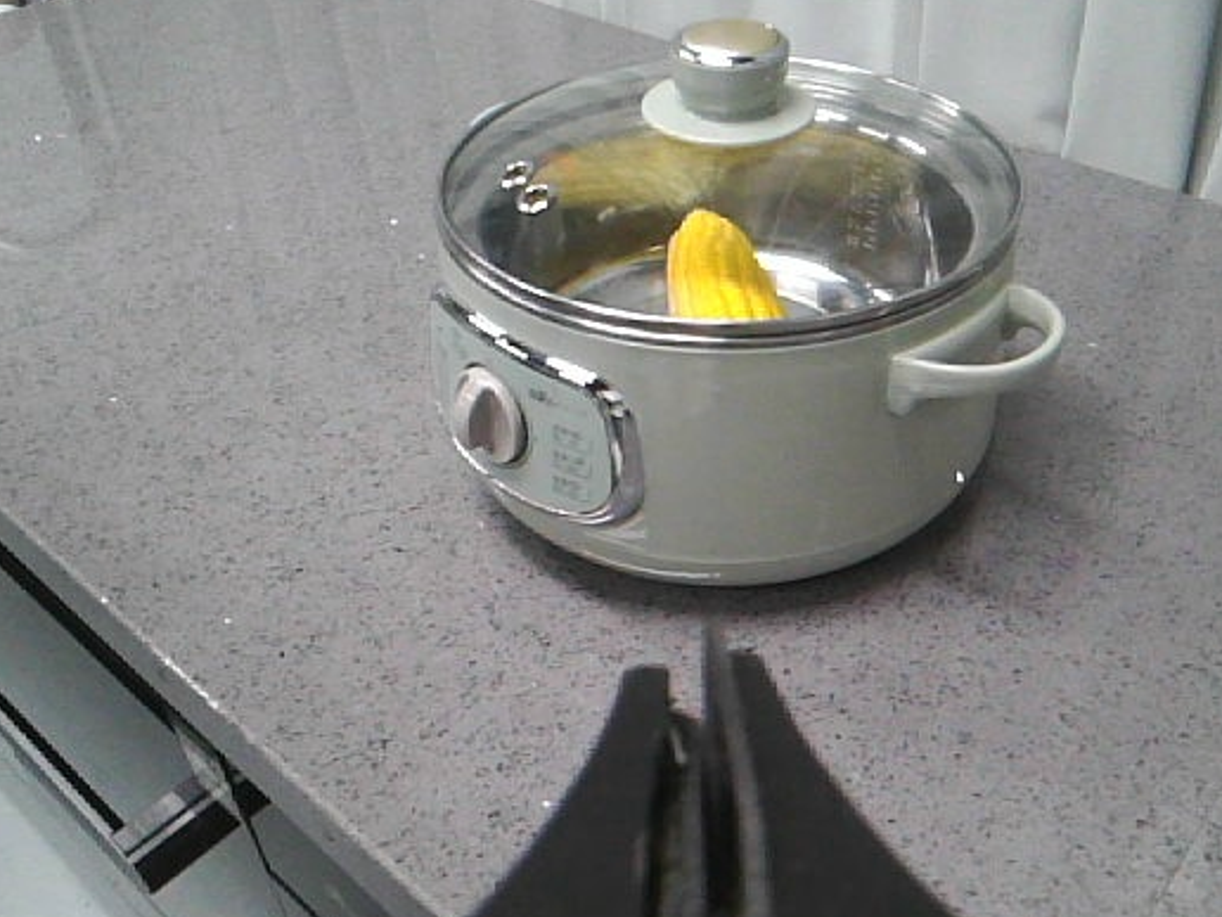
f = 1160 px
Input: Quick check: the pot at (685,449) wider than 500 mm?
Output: no
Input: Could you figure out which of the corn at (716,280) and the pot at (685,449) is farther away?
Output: the corn
